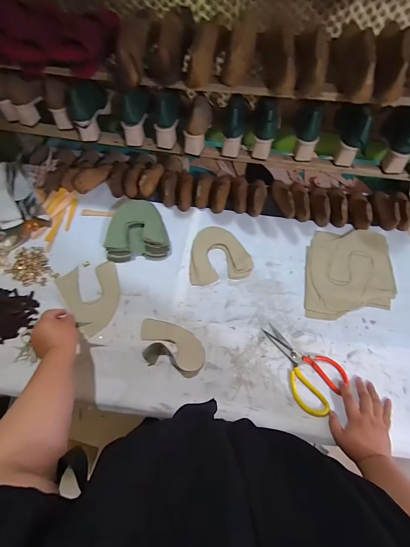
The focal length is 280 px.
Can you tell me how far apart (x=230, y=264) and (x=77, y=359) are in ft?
1.469

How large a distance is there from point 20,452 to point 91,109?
0.872m

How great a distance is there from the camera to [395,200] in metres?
0.767

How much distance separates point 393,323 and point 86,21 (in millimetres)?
1075

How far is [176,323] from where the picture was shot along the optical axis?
695 mm

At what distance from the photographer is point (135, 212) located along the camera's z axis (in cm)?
79.1

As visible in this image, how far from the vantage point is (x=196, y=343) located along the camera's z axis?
0.669 metres

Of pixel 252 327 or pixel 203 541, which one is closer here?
pixel 203 541

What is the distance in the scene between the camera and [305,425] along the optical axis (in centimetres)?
57.8

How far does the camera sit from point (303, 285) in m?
0.728

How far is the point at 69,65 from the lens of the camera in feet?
2.145

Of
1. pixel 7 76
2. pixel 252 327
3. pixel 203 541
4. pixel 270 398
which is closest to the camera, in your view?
pixel 203 541

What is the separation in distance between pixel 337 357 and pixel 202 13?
1.001 meters

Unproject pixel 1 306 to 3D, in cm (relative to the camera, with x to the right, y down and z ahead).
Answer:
(-52.1, 8.4, 70.9)

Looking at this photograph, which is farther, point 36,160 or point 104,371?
point 36,160

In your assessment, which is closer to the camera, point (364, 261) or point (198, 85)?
point (198, 85)

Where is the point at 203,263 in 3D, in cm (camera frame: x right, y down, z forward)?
(-0.5, -2.7, 76.2)

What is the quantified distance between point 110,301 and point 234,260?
1.137 ft

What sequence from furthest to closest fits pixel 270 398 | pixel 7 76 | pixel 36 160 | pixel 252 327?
1. pixel 36 160
2. pixel 7 76
3. pixel 252 327
4. pixel 270 398

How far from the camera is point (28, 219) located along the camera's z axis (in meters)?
0.800

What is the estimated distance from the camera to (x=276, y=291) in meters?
0.727

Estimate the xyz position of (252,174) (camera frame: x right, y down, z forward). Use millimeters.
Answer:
(186, -391, 1092)

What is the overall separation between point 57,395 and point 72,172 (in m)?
0.690
